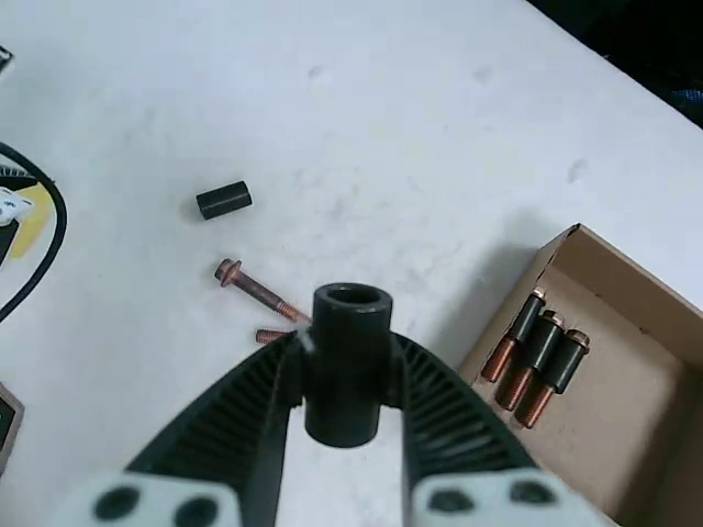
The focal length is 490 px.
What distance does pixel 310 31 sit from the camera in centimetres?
39.2

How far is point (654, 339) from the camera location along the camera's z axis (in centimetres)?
35.4

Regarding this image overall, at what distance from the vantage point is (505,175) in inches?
14.86

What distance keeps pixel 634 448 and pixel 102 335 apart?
34.7 cm

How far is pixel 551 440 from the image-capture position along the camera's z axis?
322mm

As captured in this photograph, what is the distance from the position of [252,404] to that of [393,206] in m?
0.27

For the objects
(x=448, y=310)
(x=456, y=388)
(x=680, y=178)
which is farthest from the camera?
(x=680, y=178)

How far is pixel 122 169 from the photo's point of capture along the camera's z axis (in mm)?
336

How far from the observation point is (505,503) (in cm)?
7.2

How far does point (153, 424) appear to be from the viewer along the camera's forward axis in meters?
0.29

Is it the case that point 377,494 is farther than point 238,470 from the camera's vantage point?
Yes

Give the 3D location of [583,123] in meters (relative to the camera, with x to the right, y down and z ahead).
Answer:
(0.179, -0.114, 0.402)

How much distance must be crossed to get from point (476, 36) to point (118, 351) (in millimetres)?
361

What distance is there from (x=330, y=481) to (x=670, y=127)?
387 mm

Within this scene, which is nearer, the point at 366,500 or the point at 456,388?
the point at 456,388

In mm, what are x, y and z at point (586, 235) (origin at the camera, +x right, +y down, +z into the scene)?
(144, -18, 320)

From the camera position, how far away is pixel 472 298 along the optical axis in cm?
34.4

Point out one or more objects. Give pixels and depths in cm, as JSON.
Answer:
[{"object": "black sleeve", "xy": [349, 362], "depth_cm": 11.9}]
